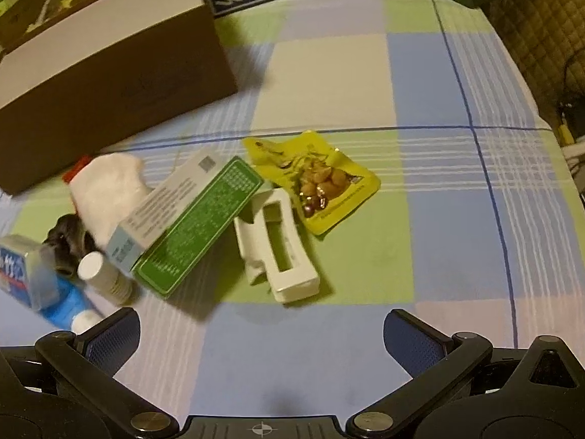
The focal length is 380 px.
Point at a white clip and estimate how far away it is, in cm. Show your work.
Position in the image: (297, 283)
Edge pixels: (243, 259), (299, 238)
Span in the image = sqrt((299 - 243)^2 + (259 - 238)^2) = 60 px
Actual span ≈ 4.2 cm
Distance from the camera = focal length * actual span / span in the image = 380 * 4.2 / 60 = 26.6 cm
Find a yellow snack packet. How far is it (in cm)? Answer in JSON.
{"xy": [323, 182], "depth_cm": 30.3}
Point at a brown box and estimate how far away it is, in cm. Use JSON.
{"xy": [136, 56], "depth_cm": 34.9}
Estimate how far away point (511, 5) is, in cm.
49.4
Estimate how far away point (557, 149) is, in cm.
28.0
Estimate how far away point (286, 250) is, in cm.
28.3
